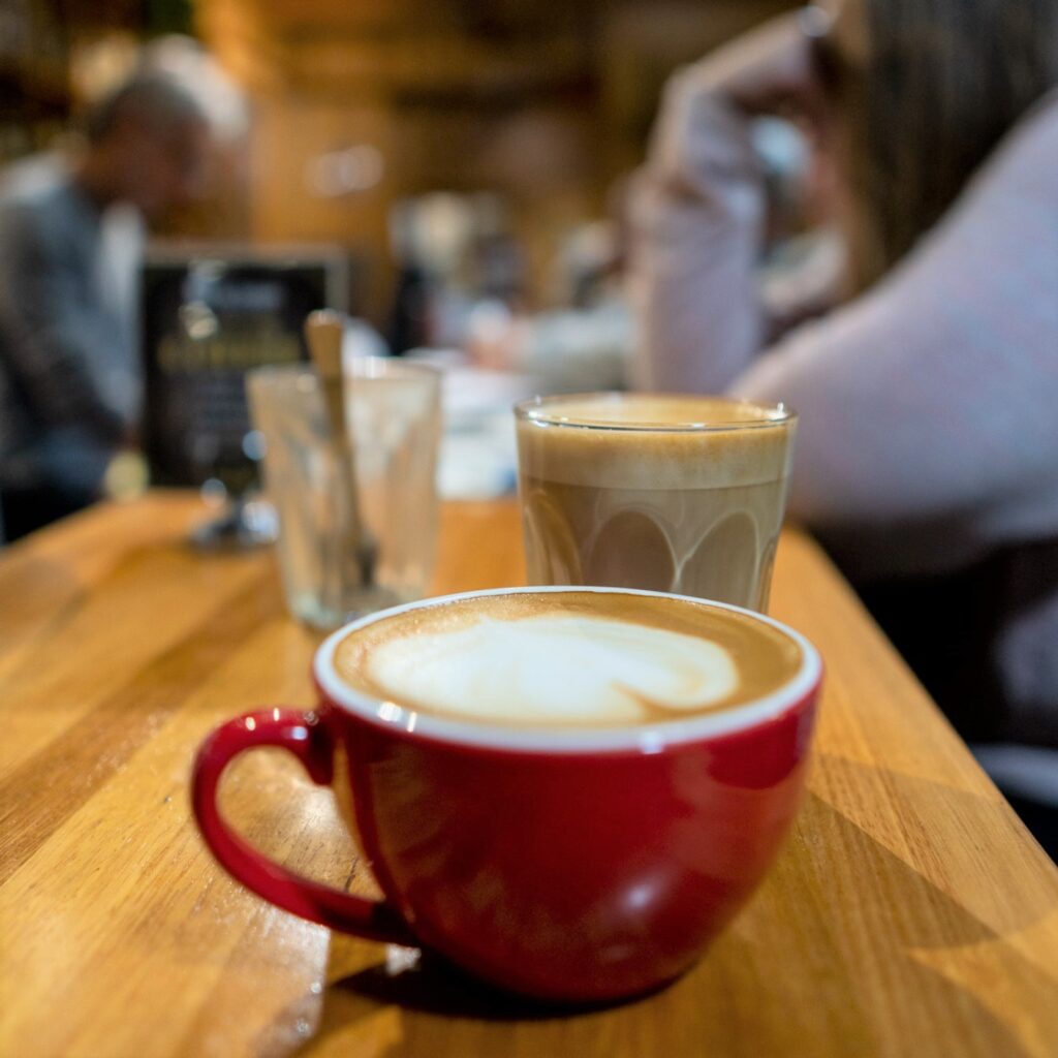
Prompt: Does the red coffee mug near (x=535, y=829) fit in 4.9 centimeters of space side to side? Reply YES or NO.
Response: NO.

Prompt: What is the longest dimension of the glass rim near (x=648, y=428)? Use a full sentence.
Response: Judging from the image, the glass rim near (x=648, y=428) is about 8.3 centimeters long.

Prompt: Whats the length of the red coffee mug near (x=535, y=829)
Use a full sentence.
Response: Measured along its longest side, the red coffee mug near (x=535, y=829) is about 11.9 centimeters.

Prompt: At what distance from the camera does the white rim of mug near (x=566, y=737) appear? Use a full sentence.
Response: As far as I can tell, the white rim of mug near (x=566, y=737) is 29.8 centimeters from the camera.

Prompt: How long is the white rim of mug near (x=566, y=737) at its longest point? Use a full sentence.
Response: The maximum extent of the white rim of mug near (x=566, y=737) is roughly 9.7 centimeters.

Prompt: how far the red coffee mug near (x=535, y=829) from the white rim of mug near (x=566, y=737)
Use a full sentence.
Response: The distance separating the red coffee mug near (x=535, y=829) and the white rim of mug near (x=566, y=737) is roughly 2.0 centimeters.

